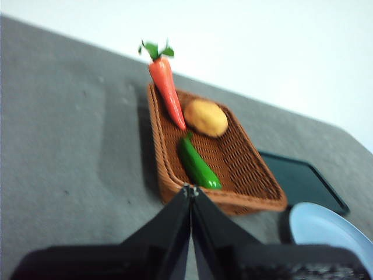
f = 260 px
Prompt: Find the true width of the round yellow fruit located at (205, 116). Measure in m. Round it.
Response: approx. 0.07 metres

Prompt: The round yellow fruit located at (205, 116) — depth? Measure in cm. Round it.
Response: approx. 50 centimetres

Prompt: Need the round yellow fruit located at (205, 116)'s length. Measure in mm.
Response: approx. 95 millimetres

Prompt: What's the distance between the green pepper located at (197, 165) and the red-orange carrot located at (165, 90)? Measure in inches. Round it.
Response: approx. 7 inches

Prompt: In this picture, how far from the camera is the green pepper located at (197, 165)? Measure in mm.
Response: approx. 392 millimetres

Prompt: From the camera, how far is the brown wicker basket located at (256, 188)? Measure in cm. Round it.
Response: approx. 41 centimetres

